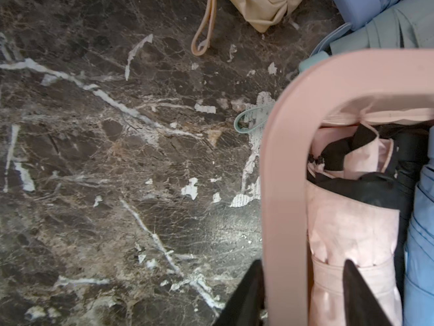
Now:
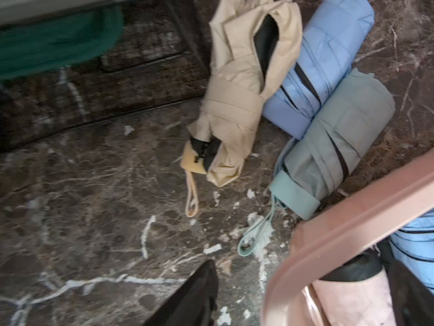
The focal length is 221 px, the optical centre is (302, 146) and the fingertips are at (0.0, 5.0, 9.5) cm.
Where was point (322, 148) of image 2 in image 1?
[386, 43]
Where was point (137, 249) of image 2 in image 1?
[120, 64]
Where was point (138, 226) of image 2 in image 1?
[129, 38]
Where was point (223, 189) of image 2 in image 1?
[243, 46]
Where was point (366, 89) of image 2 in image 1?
out of view
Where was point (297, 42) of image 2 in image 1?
out of view
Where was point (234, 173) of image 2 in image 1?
[269, 16]
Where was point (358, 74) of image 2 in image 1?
out of view
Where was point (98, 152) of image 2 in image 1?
out of view
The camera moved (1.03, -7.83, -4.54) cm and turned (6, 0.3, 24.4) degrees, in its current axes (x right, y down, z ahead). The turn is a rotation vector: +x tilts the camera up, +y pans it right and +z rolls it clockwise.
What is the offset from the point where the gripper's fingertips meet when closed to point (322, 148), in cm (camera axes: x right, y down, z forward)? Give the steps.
Match in image 1: (386, 43)
Lens distortion: small
Corrected for the turn = (386, 43) rotated by (-6, -0.3, -24.4) degrees = (338, 46)
Shift in y = 46 - 148 = -102 px
Pixels from centre = 46 - 146 = -100 px
Depth = (focal length · move down - pixels from centre · move ahead) / shift = (221 · (-7.83) - (-100) · (-4.54)) / (-102) = (-1730.43 - 454) / (-102) = -2184.43 / (-102) = 21.4 cm
Right of the camera = (x - centre x) · depth / focal length = (322 - 302) · 21.4 / 221 = 1.9 cm
Down from the camera = (y - centre y) · depth / focal length = (148 - 146) · 21.4 / 221 = 0.2 cm
From the fingertips = (right, down, depth) - fingertips = (1.9, 0.2, 21.4) - (0.0, 5.0, 9.5) = (1.9, -4.8, 11.9) cm
If I closed now, would that point be between the fingertips? no
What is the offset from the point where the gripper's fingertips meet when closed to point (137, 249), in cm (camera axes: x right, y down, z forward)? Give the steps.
Match in image 1: (120, 64)
Lens distortion: small, but non-square pixels can throw off triangulation
Estimated depth ≈ 23.3 cm
Right of the camera ≈ -17.4 cm
Down from the camera ≈ 10.2 cm
From the fingertips = (right, down, depth) - fingertips = (-17.4, 10.2, 23.3) - (0.0, 5.0, 9.5) = (-17.4, 5.2, 13.8) cm
If I closed now, would that point be between the fingertips? no
